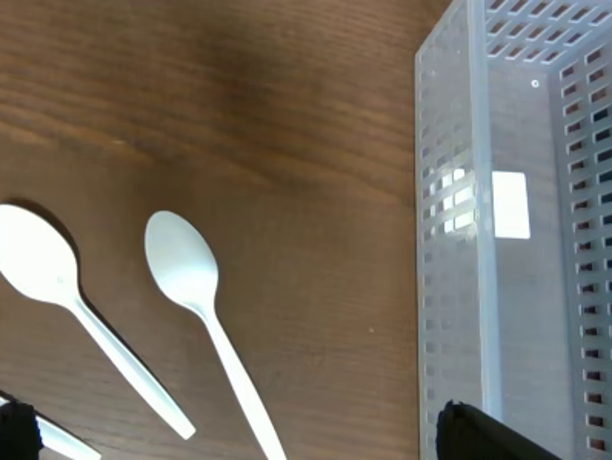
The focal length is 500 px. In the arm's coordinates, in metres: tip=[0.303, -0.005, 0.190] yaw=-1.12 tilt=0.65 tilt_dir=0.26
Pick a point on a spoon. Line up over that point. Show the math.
Spoon: at (179, 253)
Spot straight below the gripper: (181, 372)
Offset right in the picture ~ -0.003 m
Offset up in the picture ~ 0.069 m
Picture right, in the arm's axes = (cos(yaw), sin(yaw)) = (cos(-1.12), sin(-1.12)) = (0.436, -0.900)
Picture up, in the arm's axes = (-sin(yaw), cos(yaw)) = (0.900, 0.436)
Move = offset right * picture right + offset up * picture up = -0.003 * (0.436, -0.900) + 0.069 * (0.900, 0.436) = (0.061, 0.033) m
New position = tip + move = (0.303, -0.005) + (0.061, 0.033) = (0.364, 0.028) m
Distance to move = sqrt(0.061**2 + 0.033**2) = 0.069 m
Lined up before the move (within 0.02 m)? 0.069 >= 0.02, so no
